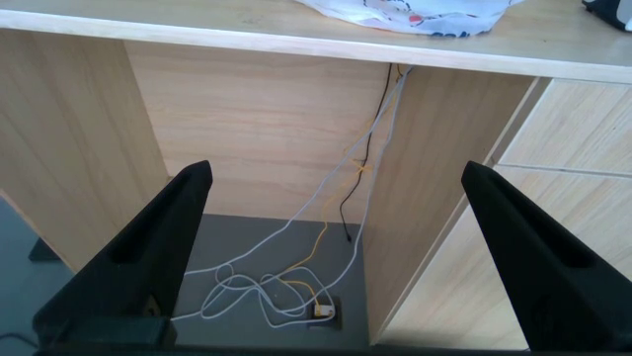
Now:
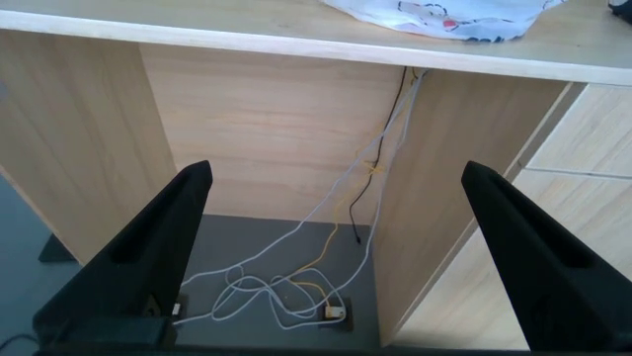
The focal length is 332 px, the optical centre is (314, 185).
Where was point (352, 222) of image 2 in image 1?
[342, 221]
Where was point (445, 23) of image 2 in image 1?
[411, 18]
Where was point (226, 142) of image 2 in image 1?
[215, 141]
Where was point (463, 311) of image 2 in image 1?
[448, 308]
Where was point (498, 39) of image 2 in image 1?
[463, 34]
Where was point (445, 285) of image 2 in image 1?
[428, 282]
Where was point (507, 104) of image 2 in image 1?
[482, 100]
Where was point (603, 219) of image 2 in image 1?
[579, 215]
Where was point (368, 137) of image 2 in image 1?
[356, 136]
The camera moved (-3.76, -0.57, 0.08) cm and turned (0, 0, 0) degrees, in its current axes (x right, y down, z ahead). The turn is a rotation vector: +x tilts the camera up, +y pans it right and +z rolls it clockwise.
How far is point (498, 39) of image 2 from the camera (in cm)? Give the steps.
Match in image 1: (463, 34)
Lens distortion: small
Without the rotation = (463, 34) rotated by (0, 0, 0) degrees = (463, 34)
Shift in x = 463 - 498 = -35 px
Pixels from centre = 463 - 314 = 149 px
Depth = (focal length * move right - pixels from centre * move ahead) / shift = (332 * (-3.76) - 149 * 0.08) / (-35) = (-1248.32 - 11.92) / (-35) = -1260.24 / (-35) = 36.0 cm
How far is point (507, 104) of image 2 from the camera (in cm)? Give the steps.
Match in image 1: (482, 100)
Lens distortion: small
Without the rotation = (482, 100) rotated by (0, 0, 0) degrees = (482, 100)
Shift in x = 482 - 507 = -25 px
Pixels from centre = 482 - 314 = 168 px
Depth = (focal length * move right - pixels from centre * move ahead) / shift = (332 * (-3.76) - 168 * 0.08) / (-25) = (-1248.32 - 13.44) / (-25) = -1261.76 / (-25) = 50.5 cm
